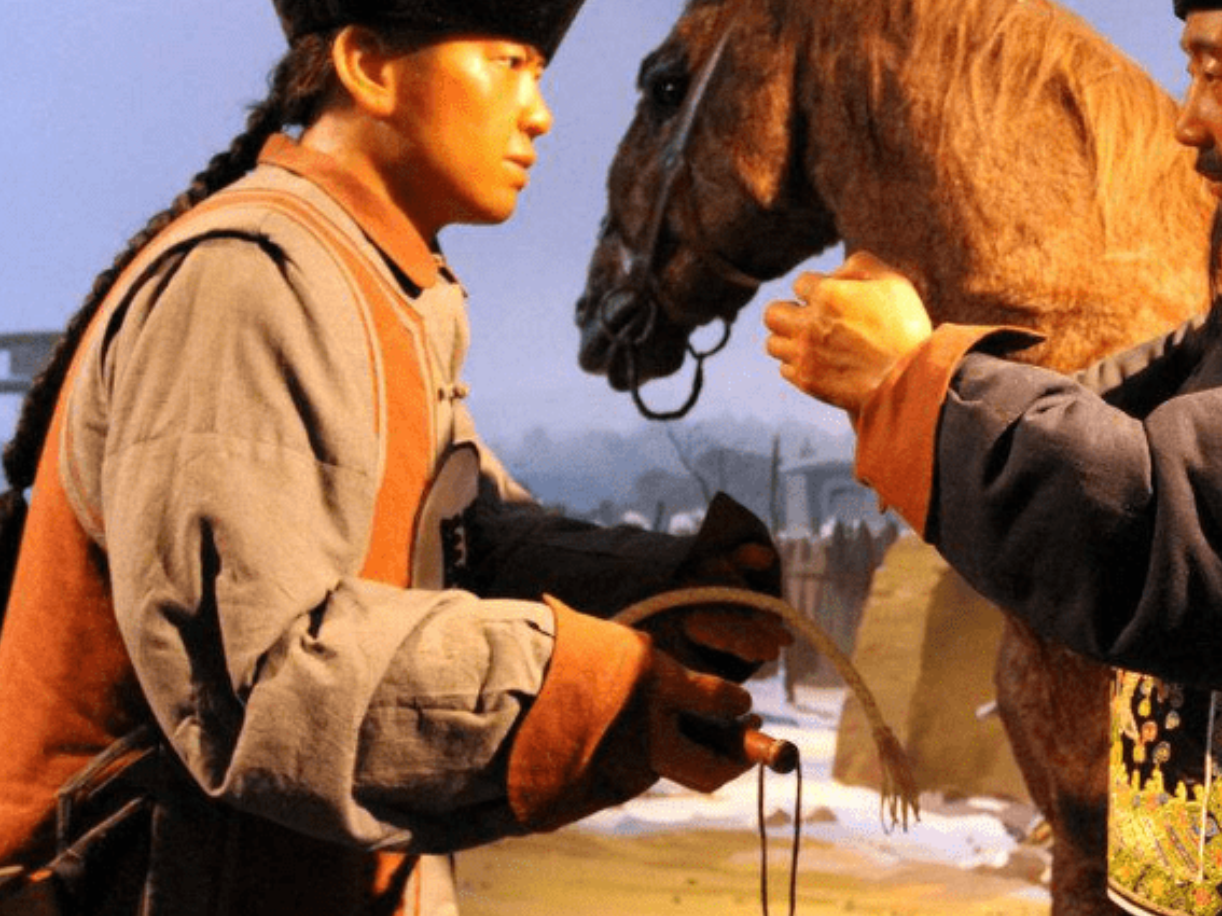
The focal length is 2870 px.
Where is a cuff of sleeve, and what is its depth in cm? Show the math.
Position in the image: (576, 723)
Opposite edges: (548, 828), (604, 619)
Size in the image = √((604 - 548)² + (828 - 619)²) = 216 px
Physical size ≈ 16.1 cm
Depth = focal length · physical size / size in the image = 2870 · 16.1 / 216 = 213.9 cm
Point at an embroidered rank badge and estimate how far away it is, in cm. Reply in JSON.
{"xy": [1182, 802], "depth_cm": 223.7}
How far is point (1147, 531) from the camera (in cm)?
202.5
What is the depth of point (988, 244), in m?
3.23
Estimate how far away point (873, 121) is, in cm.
335.0
